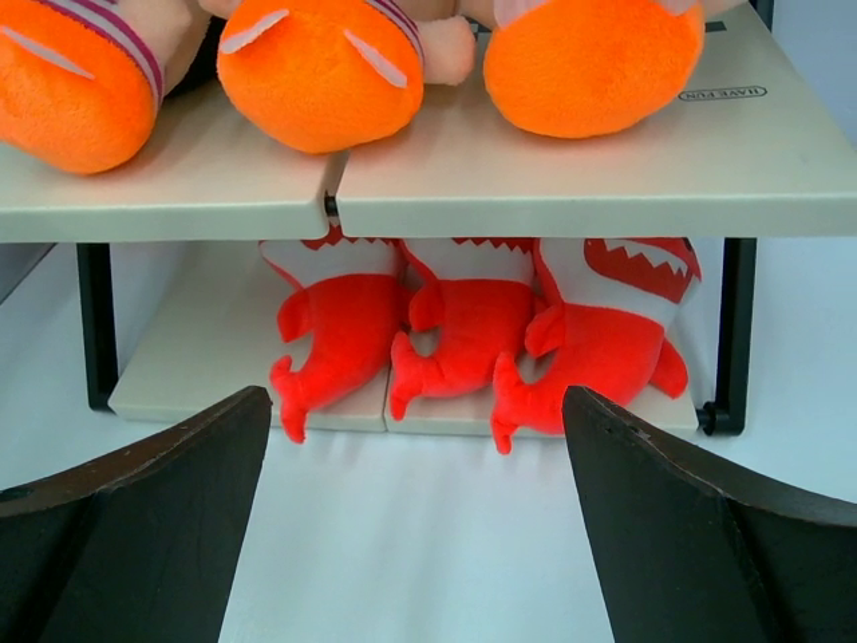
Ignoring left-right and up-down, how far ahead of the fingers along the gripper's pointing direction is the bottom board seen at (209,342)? 8.0 in
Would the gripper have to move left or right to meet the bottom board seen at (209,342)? left
